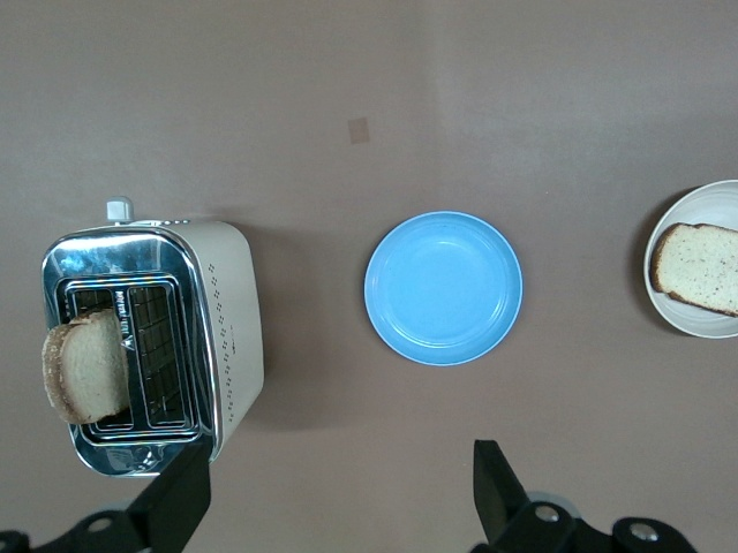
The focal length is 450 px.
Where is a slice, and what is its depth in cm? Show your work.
Position in the image: (85, 368)
Endpoints: (75, 318), (94, 422)
Span in the image = √((94 − 75)² + (422 − 318)²) = 106 px
Real span ≈ 9.6 cm
Distance from the camera = focal length × real span / span in the image = 450 × 9.6 / 106 = 40.8 cm
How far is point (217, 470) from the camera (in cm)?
63.9
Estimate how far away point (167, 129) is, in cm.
56.2
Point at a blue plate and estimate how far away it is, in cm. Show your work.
Position in the image: (444, 279)
Endpoints: (364, 289), (521, 289)
Span in the image = 521 − 364 = 157 px
Real span ≈ 19.9 cm
Distance from the camera = focal length × real span / span in the image = 450 × 19.9 / 157 = 57.0 cm
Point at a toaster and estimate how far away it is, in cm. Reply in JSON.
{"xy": [175, 279], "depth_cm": 40.8}
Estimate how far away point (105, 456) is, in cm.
44.3
